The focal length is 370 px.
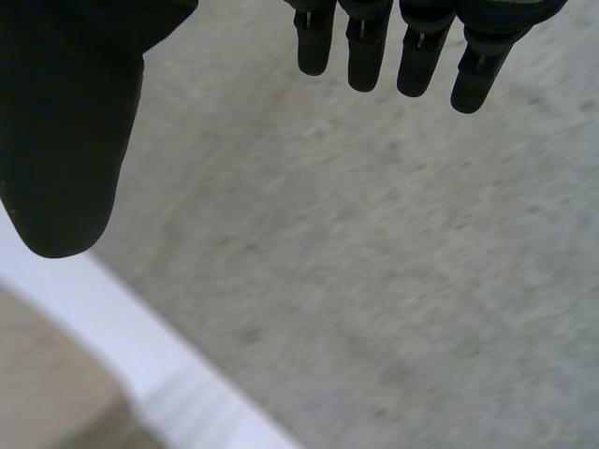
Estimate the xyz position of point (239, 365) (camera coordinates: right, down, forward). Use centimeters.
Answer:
(-8.1, 20.3, 51.9)

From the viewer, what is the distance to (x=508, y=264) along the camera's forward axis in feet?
1.569

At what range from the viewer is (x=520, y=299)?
1.556 ft

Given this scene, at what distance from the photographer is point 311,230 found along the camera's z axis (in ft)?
1.694

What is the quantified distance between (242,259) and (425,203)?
26.4cm

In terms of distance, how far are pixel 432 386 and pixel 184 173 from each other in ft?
1.494

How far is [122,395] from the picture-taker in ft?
1.214

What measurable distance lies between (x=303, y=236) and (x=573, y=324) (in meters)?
0.363

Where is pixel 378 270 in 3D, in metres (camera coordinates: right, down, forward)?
(0.112, 0.067, 0.501)

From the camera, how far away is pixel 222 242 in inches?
20.98

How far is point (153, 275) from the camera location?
1.783ft

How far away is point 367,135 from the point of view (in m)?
0.514

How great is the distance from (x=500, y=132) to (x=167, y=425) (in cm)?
53.1

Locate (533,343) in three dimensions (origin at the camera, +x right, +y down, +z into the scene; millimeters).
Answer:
(305, 158, 470)

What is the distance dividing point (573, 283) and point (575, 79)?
0.267 meters

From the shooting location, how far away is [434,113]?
19.77 inches

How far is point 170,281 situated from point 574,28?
651 millimetres

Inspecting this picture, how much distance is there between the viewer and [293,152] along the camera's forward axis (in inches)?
20.74
